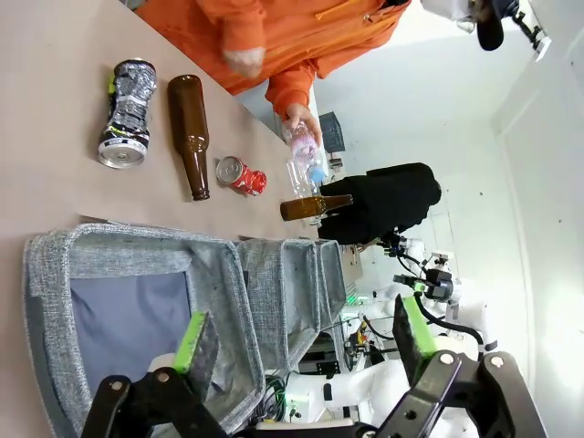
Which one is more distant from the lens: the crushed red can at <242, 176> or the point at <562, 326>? point at <562, 326>
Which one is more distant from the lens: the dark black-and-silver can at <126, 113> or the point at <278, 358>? point at <278, 358>
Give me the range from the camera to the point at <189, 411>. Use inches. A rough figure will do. 3
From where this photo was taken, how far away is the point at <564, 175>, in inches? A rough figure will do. 79
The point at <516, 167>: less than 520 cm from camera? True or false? True
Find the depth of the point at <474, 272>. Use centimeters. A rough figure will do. 349
